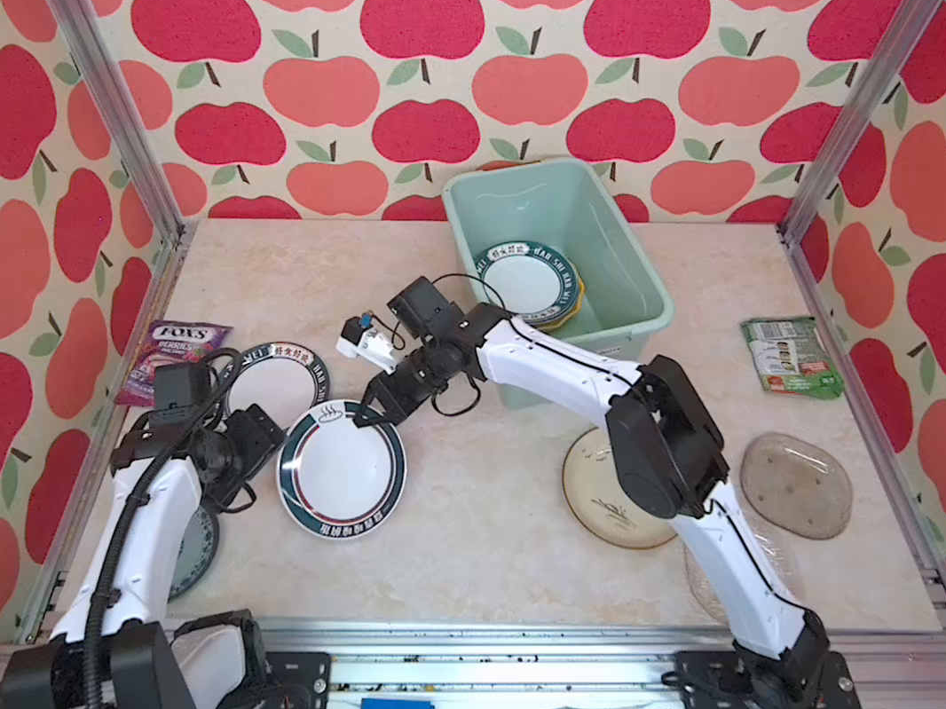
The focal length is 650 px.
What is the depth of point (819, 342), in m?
1.064
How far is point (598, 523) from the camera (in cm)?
86.6
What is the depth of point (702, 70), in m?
1.025
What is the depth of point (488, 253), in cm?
115.1
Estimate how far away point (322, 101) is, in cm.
107.5
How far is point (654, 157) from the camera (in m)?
1.165
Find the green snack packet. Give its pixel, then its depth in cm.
(790, 356), 103.5 cm
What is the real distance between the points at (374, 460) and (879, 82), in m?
0.949
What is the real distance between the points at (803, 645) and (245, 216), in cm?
107.5
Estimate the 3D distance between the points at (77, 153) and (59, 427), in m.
0.406
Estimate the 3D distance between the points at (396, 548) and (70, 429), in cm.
50.9
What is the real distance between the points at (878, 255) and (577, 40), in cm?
58.2
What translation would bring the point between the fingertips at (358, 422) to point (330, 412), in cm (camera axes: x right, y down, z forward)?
-3.8, -1.5, 0.0
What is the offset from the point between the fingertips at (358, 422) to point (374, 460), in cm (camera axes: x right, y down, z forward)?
2.6, 4.5, -2.3
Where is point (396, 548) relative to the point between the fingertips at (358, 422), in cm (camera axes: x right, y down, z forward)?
5.5, 15.9, -3.7
